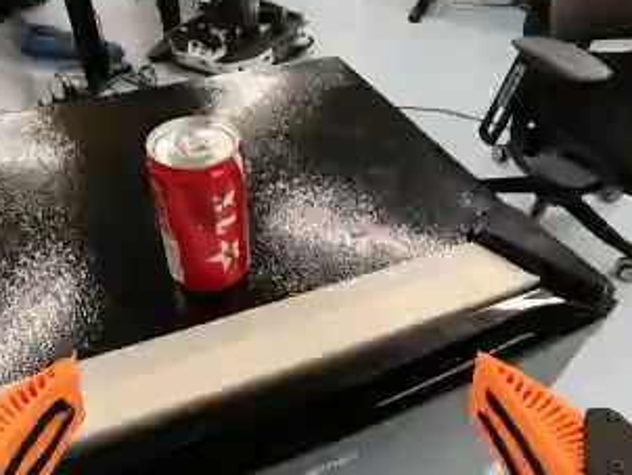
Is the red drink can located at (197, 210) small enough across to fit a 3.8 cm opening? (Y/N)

N

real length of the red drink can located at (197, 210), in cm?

I'd put the red drink can located at (197, 210) at 11.3 cm.

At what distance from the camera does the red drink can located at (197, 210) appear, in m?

0.291 m or so.

